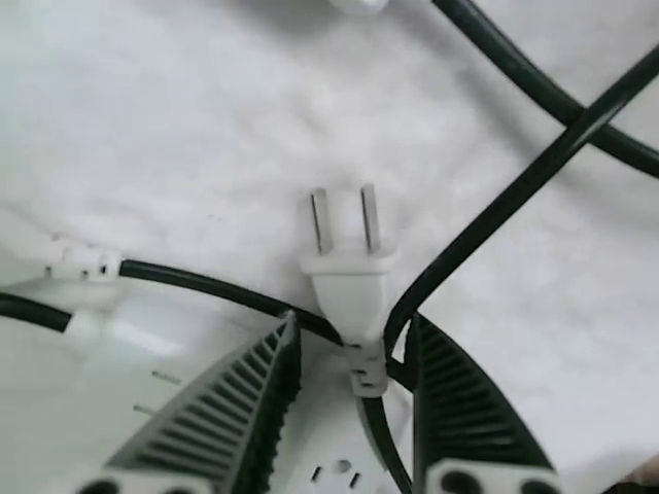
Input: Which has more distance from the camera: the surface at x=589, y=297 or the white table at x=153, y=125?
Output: the surface at x=589, y=297
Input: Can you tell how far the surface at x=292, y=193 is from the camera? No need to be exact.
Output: About 5 inches from the camera.
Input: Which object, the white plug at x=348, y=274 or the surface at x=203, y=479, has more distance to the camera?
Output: The white plug at x=348, y=274, I'd say.
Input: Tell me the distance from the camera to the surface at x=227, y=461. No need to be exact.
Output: Depth: 3 inches.
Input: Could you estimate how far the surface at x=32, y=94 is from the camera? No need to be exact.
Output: I'd say 4 inches.
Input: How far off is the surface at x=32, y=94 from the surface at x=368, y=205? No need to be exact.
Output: They're about 3 inches apart.
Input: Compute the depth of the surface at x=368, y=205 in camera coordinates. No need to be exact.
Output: Roughly 5 inches.
